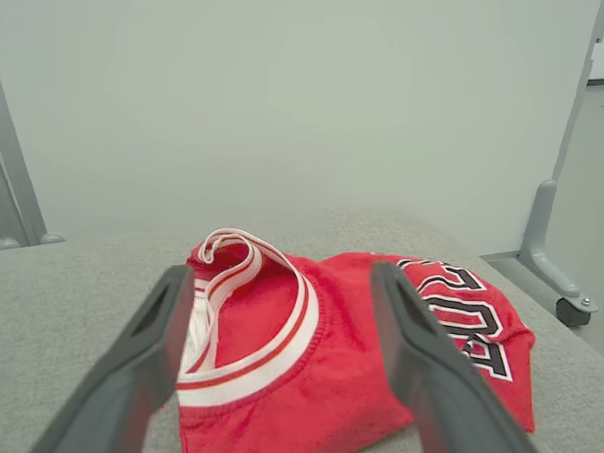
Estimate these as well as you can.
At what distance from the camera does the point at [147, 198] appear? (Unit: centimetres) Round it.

It's 72 centimetres away.

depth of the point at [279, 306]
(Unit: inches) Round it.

The point at [279, 306] sits about 11 inches away.

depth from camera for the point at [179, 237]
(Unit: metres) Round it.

I'd say 0.44 metres.

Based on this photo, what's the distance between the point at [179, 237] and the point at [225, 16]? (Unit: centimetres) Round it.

I'd say 37 centimetres.

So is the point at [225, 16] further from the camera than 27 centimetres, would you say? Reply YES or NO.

YES.

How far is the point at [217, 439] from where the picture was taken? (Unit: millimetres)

The point at [217, 439] sits about 210 millimetres away.

